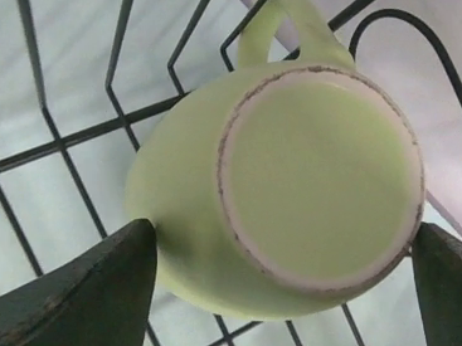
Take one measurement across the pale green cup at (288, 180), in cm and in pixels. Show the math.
Real size ≈ 7.1 cm
Opposite edges: (184, 298), (374, 85)
Apparent size = √((374 − 184)² + (298 − 85)²) = 285 px
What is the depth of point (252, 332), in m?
0.24
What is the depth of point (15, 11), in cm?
22.6
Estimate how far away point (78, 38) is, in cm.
23.4
